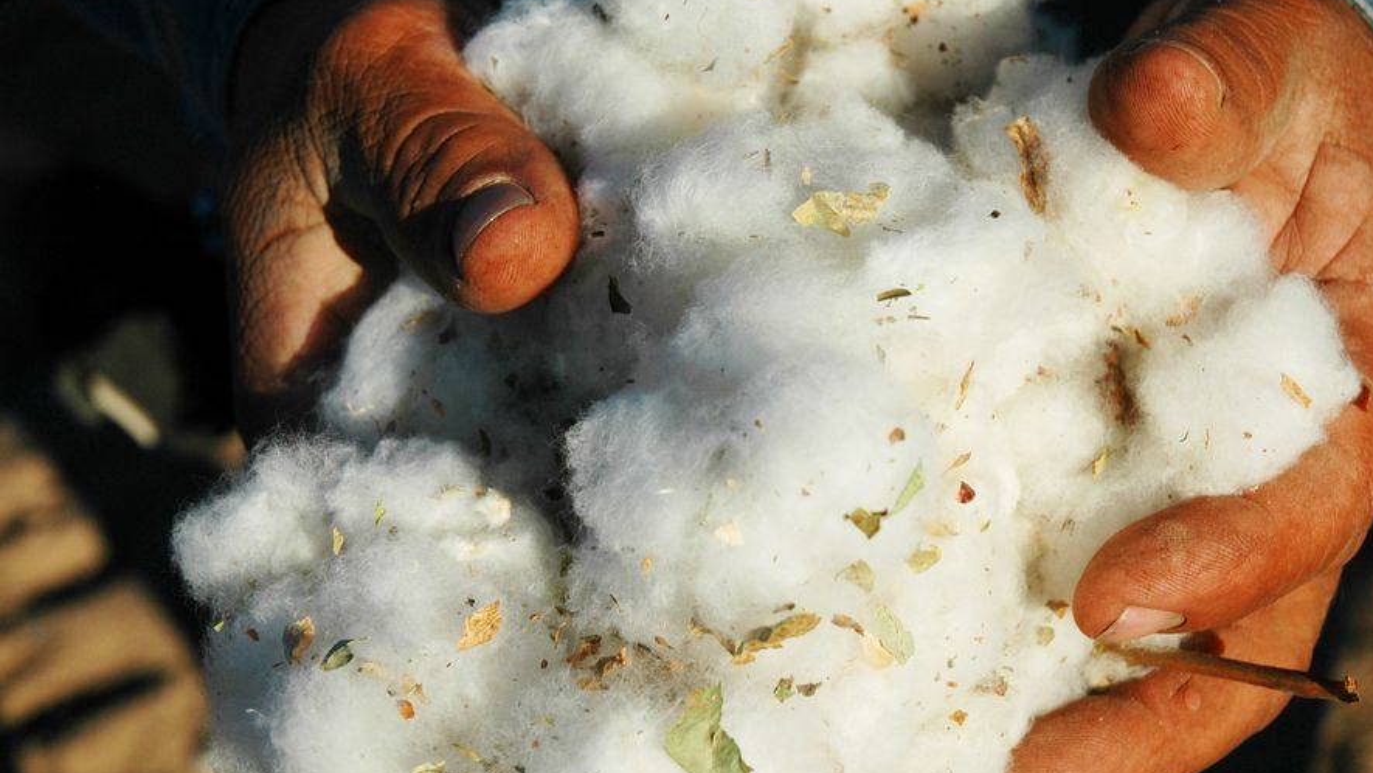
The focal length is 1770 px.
I'd like to know the width of the brown stem piece. In m, please.
Approximately 0.004 m

longest dimension the brown stem piece
In m, please.
Approximately 0.049 m

